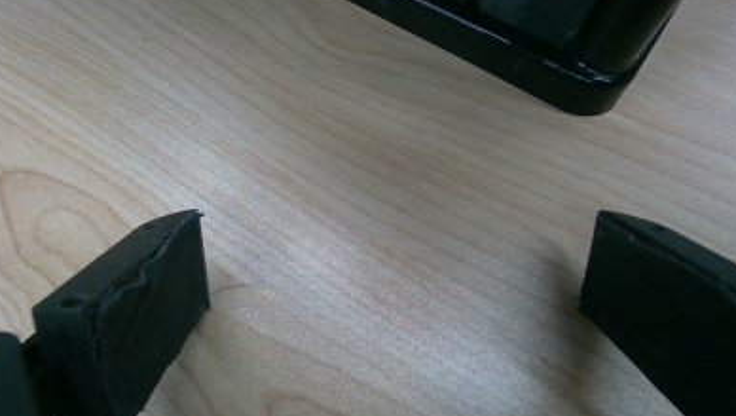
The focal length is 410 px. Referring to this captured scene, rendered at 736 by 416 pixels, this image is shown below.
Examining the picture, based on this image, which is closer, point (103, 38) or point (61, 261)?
point (61, 261)

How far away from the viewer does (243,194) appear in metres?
0.110

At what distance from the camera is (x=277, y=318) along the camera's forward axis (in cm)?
9.6

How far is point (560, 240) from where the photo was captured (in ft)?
0.347

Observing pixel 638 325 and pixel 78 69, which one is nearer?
pixel 638 325

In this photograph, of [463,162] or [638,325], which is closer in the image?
[638,325]

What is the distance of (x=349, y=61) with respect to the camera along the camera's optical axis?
0.133m

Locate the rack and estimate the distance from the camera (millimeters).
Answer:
(526, 38), 122 millimeters

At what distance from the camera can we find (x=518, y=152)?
0.386 feet

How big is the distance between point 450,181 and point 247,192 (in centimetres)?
5.5

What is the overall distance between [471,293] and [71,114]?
12.6cm

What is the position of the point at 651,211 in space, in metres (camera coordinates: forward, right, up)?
(0.110, 0.075, -0.001)

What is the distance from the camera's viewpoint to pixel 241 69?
13.1 centimetres

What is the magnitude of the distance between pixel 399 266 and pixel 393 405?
0.031 m

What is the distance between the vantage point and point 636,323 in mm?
72

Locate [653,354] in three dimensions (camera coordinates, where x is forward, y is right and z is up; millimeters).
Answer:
(69, 47, -24)

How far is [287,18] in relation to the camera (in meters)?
0.142

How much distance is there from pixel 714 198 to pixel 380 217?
90 mm
